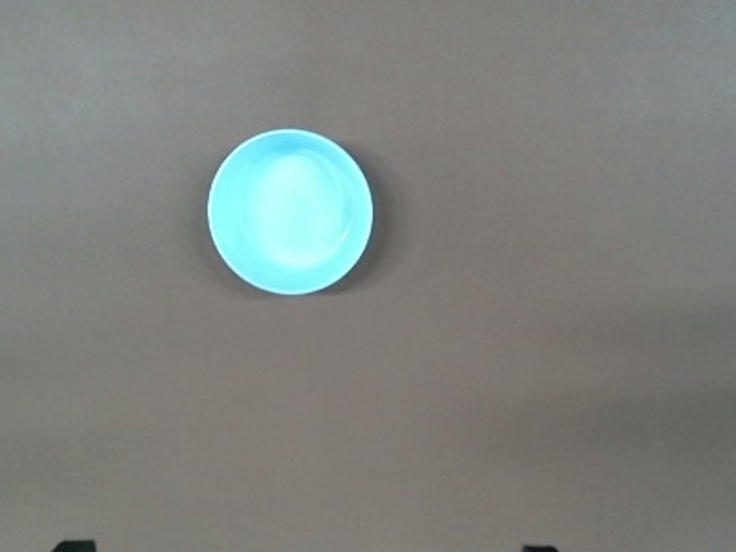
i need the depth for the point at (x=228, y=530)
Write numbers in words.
Twenty-four inches
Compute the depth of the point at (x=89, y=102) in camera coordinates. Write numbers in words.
Twenty-two inches
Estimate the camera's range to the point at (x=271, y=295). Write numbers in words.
Twenty-three inches
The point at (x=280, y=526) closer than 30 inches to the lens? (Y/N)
Y
